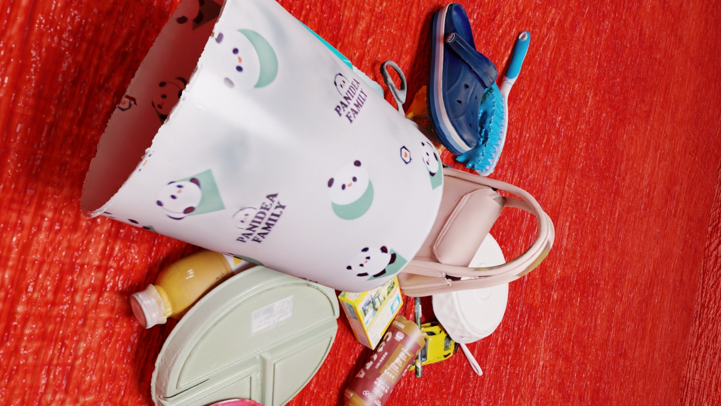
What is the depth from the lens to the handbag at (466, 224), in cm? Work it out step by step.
Edges: (400, 286), (552, 223)
Physical size across the line of sight ≈ 23.0 cm
Apparent size = √((552 − 400)² + (286 − 223)²) = 165 px
Focal length ≈ 520 px
Distance from the camera = focal length × physical size / apparent size = 520 × 23.0 / 165 = 72.5 cm
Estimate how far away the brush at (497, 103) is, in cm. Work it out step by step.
Edges: (529, 32), (468, 168)
Physical size across the line of sight ≈ 26.3 cm
Apparent size = √((529 − 468)² + (168 − 32)²) = 149 px
Distance from the camera = focal length × physical size / apparent size = 520 × 26.3 / 149 = 91.8 cm
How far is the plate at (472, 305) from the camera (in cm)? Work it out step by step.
Edges: (502, 253), (439, 323)
Physical size across the line of sight ≈ 16.0 cm
Apparent size = √((502 − 439)² + (323 − 253)²) = 94 px
Distance from the camera = focal length × physical size / apparent size = 520 × 16.0 / 94 = 88.5 cm
